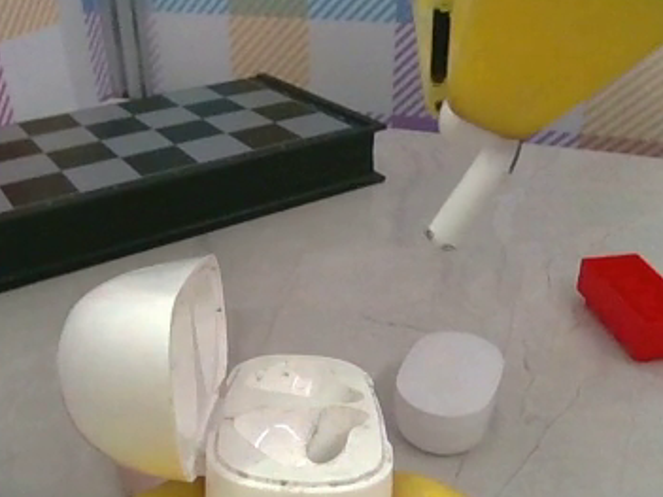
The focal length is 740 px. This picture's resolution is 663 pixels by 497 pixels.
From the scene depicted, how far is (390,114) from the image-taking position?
73.8 cm

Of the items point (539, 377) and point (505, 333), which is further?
point (505, 333)

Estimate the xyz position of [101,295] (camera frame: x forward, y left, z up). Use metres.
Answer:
(0.077, 0.024, -0.005)

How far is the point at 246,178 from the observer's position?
48.8 centimetres

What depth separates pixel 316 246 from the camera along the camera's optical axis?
1.517 ft

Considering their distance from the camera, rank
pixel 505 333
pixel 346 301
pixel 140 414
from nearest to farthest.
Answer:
pixel 140 414, pixel 505 333, pixel 346 301

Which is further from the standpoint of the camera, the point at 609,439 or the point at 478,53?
the point at 609,439

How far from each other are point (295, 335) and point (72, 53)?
496 millimetres

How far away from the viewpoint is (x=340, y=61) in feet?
2.404

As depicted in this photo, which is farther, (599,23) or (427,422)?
(427,422)

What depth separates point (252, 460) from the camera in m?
0.074

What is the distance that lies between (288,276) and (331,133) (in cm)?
13.7

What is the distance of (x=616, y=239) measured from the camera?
0.467 meters

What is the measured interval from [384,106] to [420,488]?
26.63 inches

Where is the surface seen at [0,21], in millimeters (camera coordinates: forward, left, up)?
(639, 292, 200)

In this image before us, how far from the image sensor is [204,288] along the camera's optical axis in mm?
90

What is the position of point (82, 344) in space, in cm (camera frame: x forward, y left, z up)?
(7.4, 2.6, -1.0)

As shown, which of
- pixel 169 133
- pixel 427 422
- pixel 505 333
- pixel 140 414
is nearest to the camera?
pixel 140 414

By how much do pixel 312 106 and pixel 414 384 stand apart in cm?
32.6

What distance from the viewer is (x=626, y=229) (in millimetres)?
478

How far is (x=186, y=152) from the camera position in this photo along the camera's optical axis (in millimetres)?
493

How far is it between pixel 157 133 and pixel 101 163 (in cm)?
6.4
